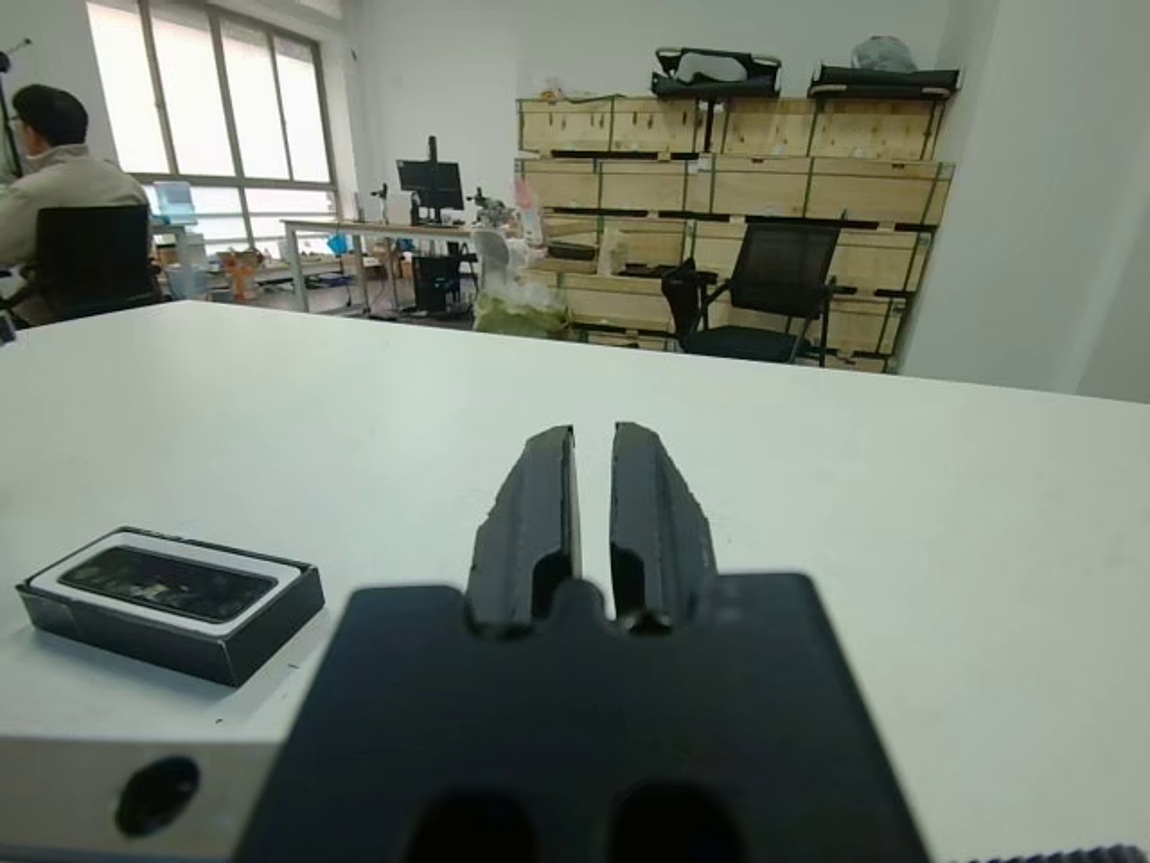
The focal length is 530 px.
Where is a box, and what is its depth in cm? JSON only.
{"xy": [225, 651], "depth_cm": 18.5}
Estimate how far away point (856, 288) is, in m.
2.364
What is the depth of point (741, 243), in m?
2.458
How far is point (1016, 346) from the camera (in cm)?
209.8
